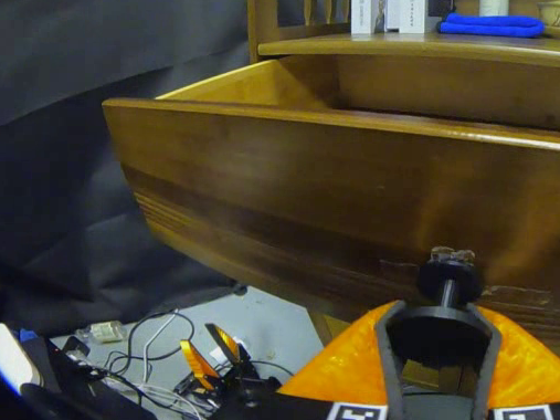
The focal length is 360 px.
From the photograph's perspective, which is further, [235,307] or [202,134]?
[235,307]

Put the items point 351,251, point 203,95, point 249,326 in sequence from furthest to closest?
point 249,326
point 203,95
point 351,251

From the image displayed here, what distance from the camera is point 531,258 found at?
0.104 metres

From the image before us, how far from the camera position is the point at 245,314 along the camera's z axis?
1.058 m

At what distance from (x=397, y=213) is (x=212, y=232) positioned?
137 millimetres

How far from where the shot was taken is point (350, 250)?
15.6 centimetres

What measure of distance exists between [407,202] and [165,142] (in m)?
0.149

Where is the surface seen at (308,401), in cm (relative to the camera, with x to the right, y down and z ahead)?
(0.1, 5.3, 7.8)

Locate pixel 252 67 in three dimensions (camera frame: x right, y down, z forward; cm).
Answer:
(-3.8, -15.5, 33.9)

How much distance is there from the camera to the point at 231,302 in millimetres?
1111

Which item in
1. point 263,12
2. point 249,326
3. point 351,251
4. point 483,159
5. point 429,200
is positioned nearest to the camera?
point 483,159

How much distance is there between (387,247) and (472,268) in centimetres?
3.6

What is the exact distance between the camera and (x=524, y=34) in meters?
0.309

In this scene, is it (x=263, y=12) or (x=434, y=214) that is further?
(x=263, y=12)

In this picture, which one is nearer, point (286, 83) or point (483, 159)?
point (483, 159)

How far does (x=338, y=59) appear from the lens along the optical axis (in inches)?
16.57

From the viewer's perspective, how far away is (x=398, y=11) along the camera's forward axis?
38.6 centimetres

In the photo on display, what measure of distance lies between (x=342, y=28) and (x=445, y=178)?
1.450 feet

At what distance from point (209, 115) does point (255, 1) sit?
0.261 m

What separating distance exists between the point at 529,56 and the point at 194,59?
2.726ft

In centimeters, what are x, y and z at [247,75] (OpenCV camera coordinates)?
(-4.1, -14.5, 33.7)

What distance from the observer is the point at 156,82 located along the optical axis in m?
0.836

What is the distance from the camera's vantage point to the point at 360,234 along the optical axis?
146 mm
